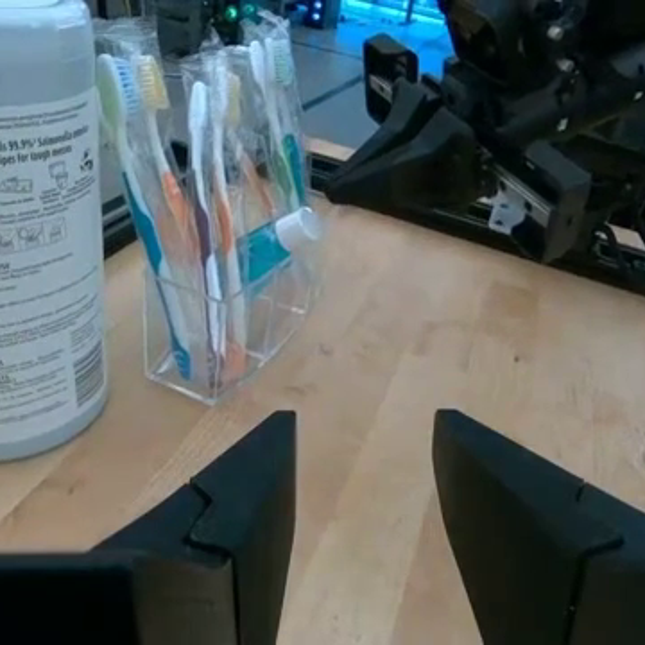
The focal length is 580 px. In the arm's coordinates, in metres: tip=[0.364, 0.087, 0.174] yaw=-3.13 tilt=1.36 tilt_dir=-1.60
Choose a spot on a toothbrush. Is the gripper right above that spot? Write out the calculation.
Toothbrush: at (115, 74)
Going straight down, the gripper lands: below the picture
Gap right in the picture ≈ -0.100 m
Gap up in the picture ≈ 0.195 m
Picture right, in the arm's axes = (cos(yaw), sin(yaw)) = (cos(-3.13), sin(-3.13)) = (-1.000, -0.012)
Picture up, in the arm's axes = (-sin(yaw), cos(yaw)) = (0.012, -1.000)
Move = gap right * picture right + gap up * picture up = -0.100 * (-1.000, -0.012) + 0.195 * (0.012, -1.000) = (0.102, -0.194) m
Goal = tip + move = (0.364, 0.087) + (0.102, -0.194) = (0.466, -0.107) m
Length of the move = sqrt(0.102^2 + (-0.194)^2) = 0.219 m
Lined up (within 0.02 m)? 0.219 >= 0.02, so no
